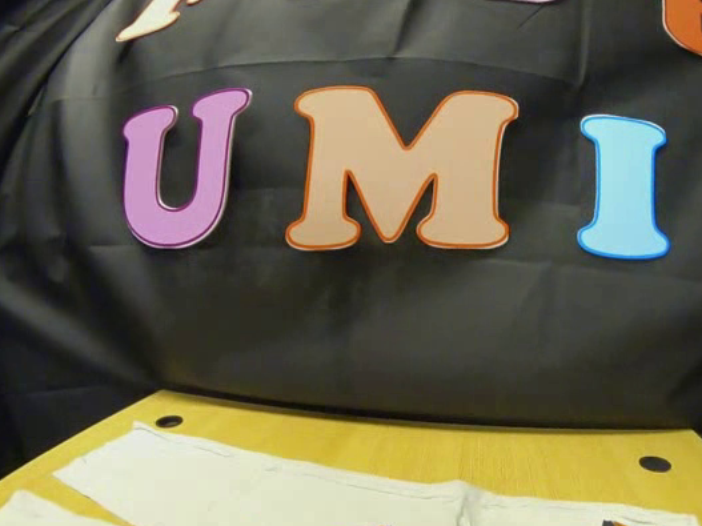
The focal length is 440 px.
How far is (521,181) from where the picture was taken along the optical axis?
2.132ft

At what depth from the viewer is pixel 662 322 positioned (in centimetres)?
58.0

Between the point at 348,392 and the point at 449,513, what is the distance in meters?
0.339

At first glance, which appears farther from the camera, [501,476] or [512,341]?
[512,341]

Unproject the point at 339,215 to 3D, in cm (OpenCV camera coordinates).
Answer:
(-2.2, -8.6, 68.3)

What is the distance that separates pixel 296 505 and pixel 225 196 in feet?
1.775

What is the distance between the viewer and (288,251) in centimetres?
70.7

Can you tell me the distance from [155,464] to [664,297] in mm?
892

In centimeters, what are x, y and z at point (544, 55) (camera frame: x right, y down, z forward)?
(29.9, -45.5, 65.0)

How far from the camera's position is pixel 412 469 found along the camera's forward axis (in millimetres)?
533

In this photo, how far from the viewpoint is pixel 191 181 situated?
720 mm

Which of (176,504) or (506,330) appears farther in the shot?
(506,330)

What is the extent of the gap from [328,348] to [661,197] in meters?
0.662

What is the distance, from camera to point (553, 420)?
2.044ft

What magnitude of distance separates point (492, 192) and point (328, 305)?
1.097 feet

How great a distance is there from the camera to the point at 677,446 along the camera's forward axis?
0.501 metres

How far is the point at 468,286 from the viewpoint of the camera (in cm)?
65.8

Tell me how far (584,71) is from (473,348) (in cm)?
61.3

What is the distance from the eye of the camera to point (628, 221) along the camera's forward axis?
0.618 metres

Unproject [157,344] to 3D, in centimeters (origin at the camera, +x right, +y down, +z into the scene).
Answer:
(-40.2, 15.4, 79.5)

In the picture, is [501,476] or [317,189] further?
[317,189]
